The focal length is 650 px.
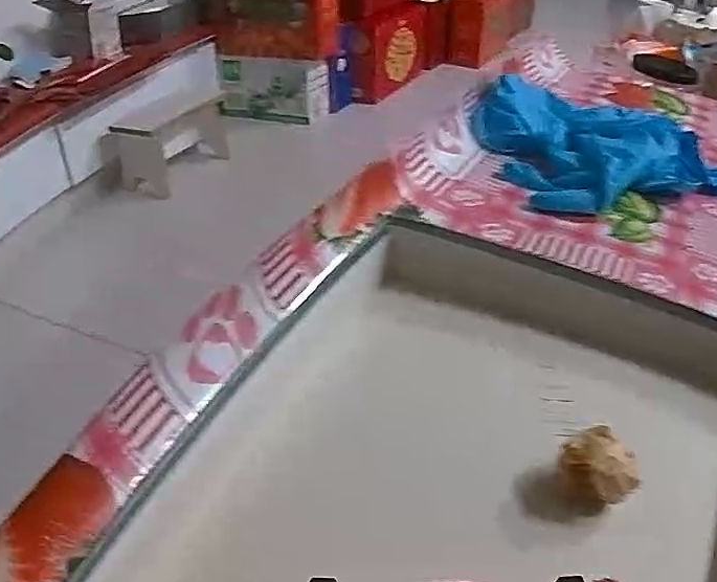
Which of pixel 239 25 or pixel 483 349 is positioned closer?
pixel 483 349

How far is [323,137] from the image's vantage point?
1.83 m

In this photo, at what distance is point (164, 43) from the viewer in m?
1.73

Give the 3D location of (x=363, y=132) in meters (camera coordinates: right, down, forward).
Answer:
(0.007, -0.468, 1.866)

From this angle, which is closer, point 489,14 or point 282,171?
point 282,171

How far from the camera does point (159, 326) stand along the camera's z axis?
1209 mm

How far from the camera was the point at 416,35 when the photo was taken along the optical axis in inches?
83.94

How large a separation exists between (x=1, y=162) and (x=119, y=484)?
138.4 centimetres

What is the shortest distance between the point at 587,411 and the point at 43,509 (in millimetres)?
220

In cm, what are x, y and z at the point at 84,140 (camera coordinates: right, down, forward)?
(-70.5, -41.1, 154.0)

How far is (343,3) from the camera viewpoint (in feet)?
6.21

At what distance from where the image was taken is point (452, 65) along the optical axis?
93.84 inches

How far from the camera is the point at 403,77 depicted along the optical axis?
2.14m

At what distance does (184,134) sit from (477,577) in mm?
1645

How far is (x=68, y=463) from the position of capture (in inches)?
8.18

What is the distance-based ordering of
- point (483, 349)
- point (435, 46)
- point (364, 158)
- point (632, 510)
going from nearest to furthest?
point (632, 510) < point (483, 349) < point (364, 158) < point (435, 46)

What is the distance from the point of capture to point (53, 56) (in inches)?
64.60

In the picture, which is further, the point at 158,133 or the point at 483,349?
the point at 158,133

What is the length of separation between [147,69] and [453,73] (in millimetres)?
1142

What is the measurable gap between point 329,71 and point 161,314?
1.00 m

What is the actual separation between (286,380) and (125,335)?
39.97 inches

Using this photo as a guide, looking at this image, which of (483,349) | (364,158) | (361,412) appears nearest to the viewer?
(361,412)

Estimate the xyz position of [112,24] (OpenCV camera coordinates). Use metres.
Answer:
(-0.700, -0.776, 1.634)
